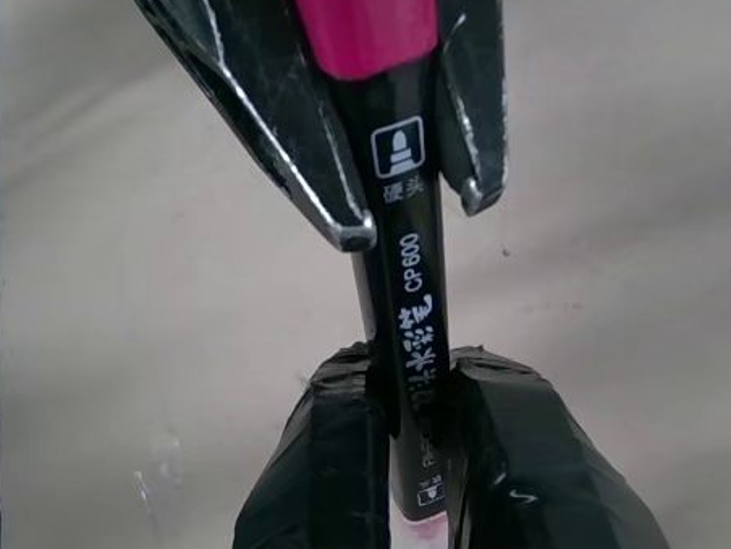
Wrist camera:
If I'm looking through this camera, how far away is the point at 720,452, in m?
~0.161 m

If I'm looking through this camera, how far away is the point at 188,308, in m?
~0.216 m

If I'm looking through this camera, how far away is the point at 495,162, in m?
~0.066 m

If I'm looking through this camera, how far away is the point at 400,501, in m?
~0.098 m

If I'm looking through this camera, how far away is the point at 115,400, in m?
~0.212 m

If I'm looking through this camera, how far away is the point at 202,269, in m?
~0.219 m

